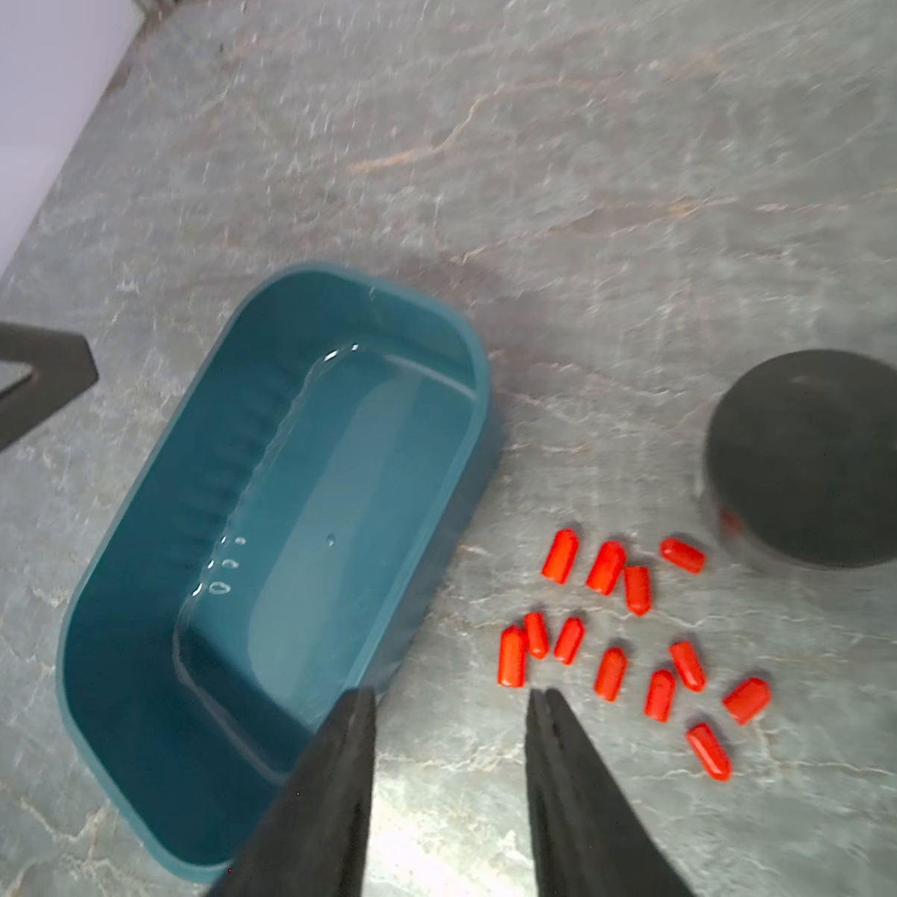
The side of the gripper that the screw protection sleeves at (x=605, y=568) is on is the right.
The hand-frame displacement from the fingertips to the black canister at (x=830, y=457) is 12.3 centimetres right, 0.9 centimetres up and 8.1 centimetres forward.
The distance from the camera to the storage box at (x=134, y=604) comes out to 27.7 centimetres.
In the left-right direction, the storage box at (x=134, y=604) is displaced from the claw by 17.3 centimetres left.
Depth-wise, along the approach, the screw protection sleeves at (x=605, y=568) lie in front of the fingers by 11.3 centimetres.
